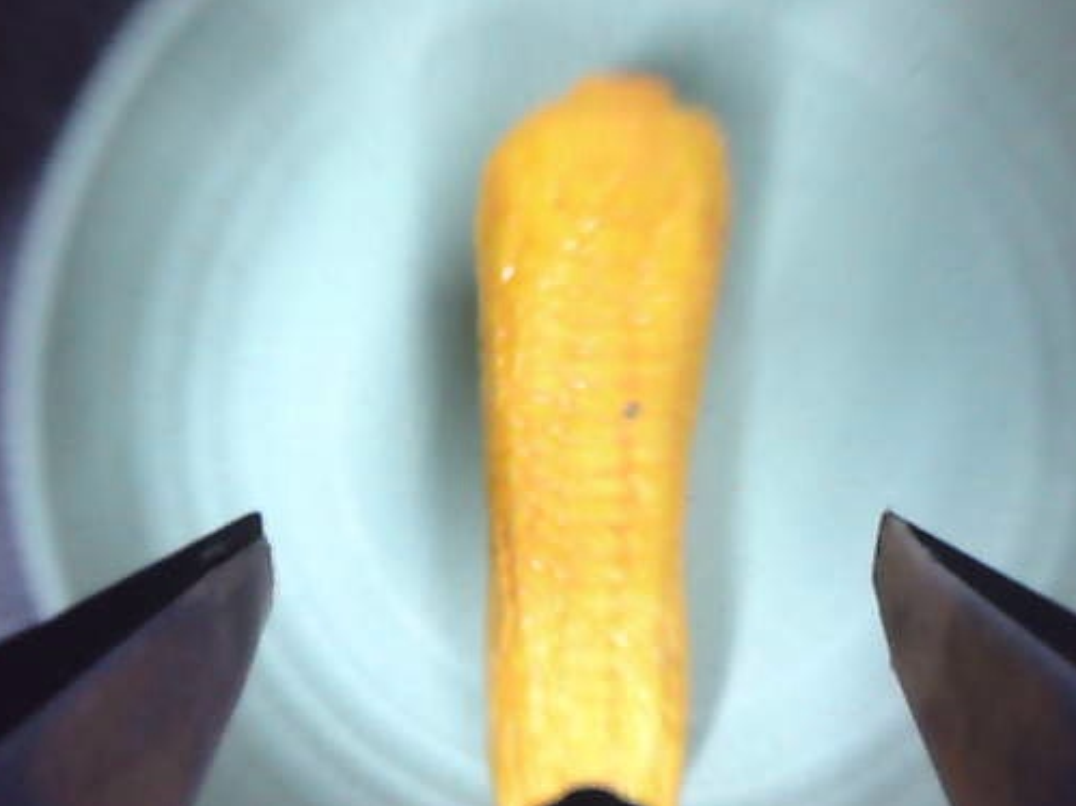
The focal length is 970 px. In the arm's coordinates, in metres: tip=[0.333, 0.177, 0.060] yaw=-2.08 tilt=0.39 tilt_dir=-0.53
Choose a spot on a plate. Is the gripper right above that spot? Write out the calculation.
Plate: at (982, 311)
Going straight down, the gripper lands at: (574, 526)
Gap right in the picture ≈ 0.072 m
Gap up in the picture ≈ 0.035 m
Picture right, in the arm's axes = (cos(yaw), sin(yaw)) = (cos(-2.08), sin(-2.08)) = (-0.487, -0.873)
Picture up, in the arm's axes = (-sin(yaw), cos(yaw)) = (0.873, -0.487)
Move = gap right × picture right + gap up × picture up = 0.072 × (-0.487, -0.873) + 0.035 × (0.873, -0.487) = (-0.005, -0.080) m
Goal = tip + move = (0.333, 0.177) + (-0.005, -0.080) = (0.328, 0.097) m
Distance to move = √((-0.005)² + (-0.080)²) = 0.080 m
Lined up (within 0.02 m)? 0.080 ≥ 0.02, so no
